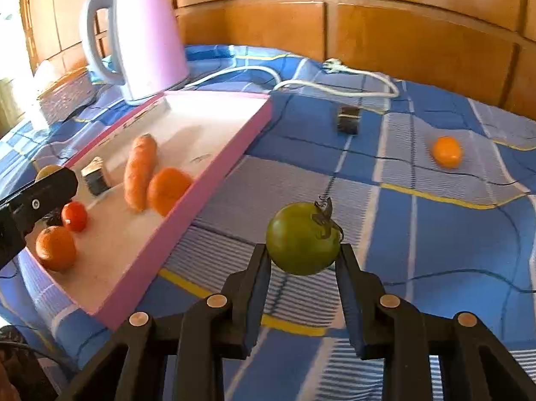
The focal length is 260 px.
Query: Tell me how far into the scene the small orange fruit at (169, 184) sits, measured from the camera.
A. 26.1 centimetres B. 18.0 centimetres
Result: B.
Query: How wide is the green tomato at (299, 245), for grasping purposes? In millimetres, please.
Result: 32 millimetres
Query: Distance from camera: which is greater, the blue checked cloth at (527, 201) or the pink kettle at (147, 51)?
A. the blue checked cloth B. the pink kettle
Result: B.
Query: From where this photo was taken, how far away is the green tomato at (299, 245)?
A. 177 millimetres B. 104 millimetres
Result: B.
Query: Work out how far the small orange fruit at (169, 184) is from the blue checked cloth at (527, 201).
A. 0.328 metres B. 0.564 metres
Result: A.
